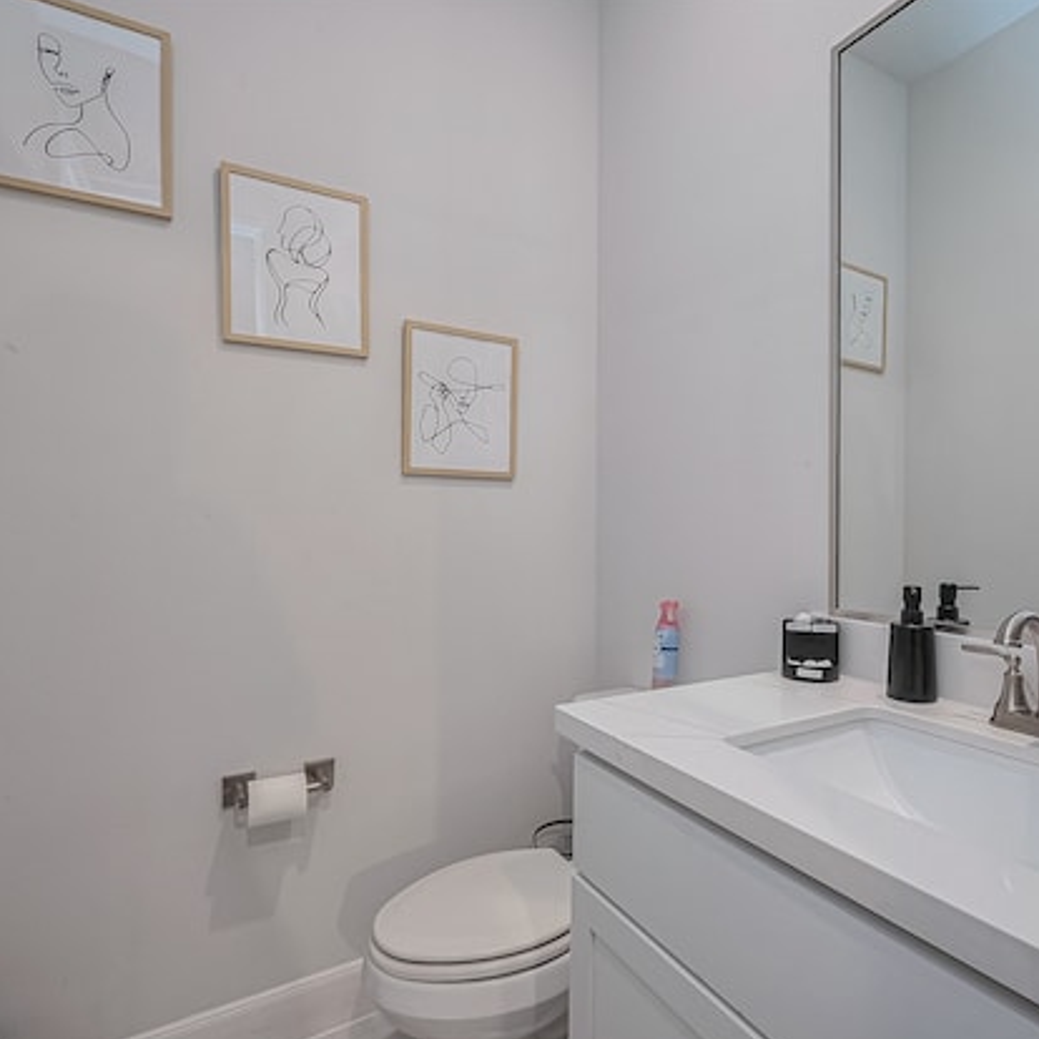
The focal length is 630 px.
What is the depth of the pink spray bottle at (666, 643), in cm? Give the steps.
Edge pixels: (669, 599), (665, 686)
Physical size ≈ 19.8 cm
Apparent size = √((669 - 665)² + (686 - 599)²) = 87 px
Depth = focal length · physical size / apparent size = 630 · 19.8 / 87 = 143.4 cm
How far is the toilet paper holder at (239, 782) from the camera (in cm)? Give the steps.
Edge pixels: (221, 794), (335, 774)
Physical size ≈ 24.1 cm
Apparent size = √((335 - 221)² + (794 - 774)²) = 116 px
Depth = focal length · physical size / apparent size = 630 · 24.1 / 116 = 130.9 cm
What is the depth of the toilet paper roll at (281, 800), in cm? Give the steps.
Edge pixels: (246, 800), (308, 800)
Physical size ≈ 12.1 cm
Apparent size = 308 - 246 = 62 px
Depth = focal length · physical size / apparent size = 630 · 12.1 / 62 = 123.0 cm
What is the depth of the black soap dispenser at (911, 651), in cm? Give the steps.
Edge pixels: (912, 584), (911, 703)
Physical size ≈ 17.6 cm
Apparent size = √((912 - 911)² + (703 - 584)²) = 119 px
Depth = focal length · physical size / apparent size = 630 · 17.6 / 119 = 93.2 cm
